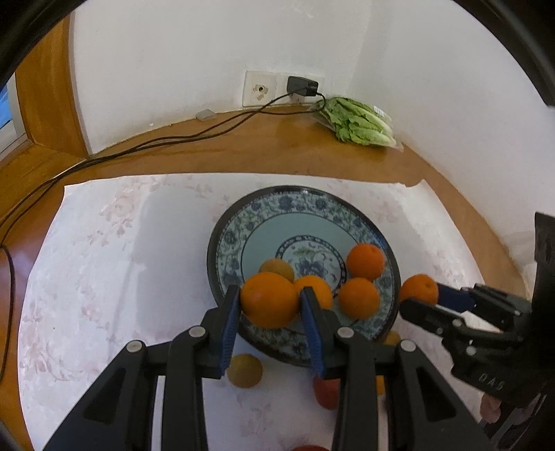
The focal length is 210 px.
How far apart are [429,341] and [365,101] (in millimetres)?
695

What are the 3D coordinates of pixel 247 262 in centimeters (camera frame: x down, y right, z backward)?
(2.1, -1.8, -17.3)

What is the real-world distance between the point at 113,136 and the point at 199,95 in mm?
180

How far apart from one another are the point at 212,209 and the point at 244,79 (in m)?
0.339

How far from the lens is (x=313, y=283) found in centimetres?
13.9

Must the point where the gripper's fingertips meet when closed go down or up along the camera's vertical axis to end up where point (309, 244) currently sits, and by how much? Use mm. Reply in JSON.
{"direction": "up", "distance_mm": 28}

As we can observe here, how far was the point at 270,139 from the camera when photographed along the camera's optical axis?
340 millimetres

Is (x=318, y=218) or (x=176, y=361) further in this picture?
(x=318, y=218)

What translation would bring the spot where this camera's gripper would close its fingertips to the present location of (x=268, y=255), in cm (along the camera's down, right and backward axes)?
(-1.9, 0.0, -5.1)

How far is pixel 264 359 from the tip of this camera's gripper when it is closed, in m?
0.052

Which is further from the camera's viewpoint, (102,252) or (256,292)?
(102,252)

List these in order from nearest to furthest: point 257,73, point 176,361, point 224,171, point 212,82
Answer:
point 176,361
point 224,171
point 212,82
point 257,73

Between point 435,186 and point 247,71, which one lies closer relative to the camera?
point 247,71

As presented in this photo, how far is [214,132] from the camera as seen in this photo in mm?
329

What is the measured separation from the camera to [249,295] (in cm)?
10.6

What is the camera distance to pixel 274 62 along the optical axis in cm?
36.2

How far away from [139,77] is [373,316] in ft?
1.483

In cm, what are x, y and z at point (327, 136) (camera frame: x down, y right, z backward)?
(-20.8, 12.2, -39.3)

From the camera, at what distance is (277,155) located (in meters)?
0.310

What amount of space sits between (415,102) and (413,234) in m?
0.492

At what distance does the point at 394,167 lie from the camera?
38.1 centimetres

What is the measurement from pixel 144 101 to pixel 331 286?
39.9 centimetres

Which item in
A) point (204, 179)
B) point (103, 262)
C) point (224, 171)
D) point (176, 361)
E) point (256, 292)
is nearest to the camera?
point (176, 361)

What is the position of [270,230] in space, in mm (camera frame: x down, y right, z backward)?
(-6, 1, -198)

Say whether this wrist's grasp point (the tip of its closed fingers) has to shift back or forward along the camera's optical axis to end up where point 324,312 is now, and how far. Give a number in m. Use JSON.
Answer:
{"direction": "back", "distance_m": 0.036}

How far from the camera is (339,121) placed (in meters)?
0.392

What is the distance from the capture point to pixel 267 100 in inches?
16.78
